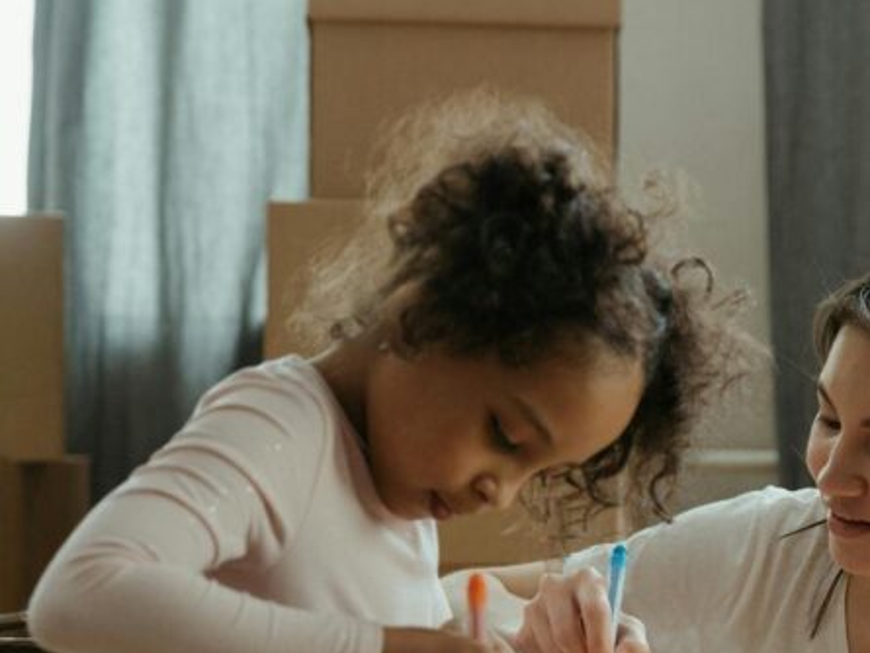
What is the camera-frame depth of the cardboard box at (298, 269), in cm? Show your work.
Opposite edges: (313, 199), (308, 354)
Actual size across the view ≈ 15.4 cm
Size in pixels = sqrt((313 - 308)^2 + (354 - 199)^2) = 155 px
Focal length ≈ 2220 px
Depth = focal length * actual size / size in pixels = 2220 * 15.4 / 155 = 220.6 cm
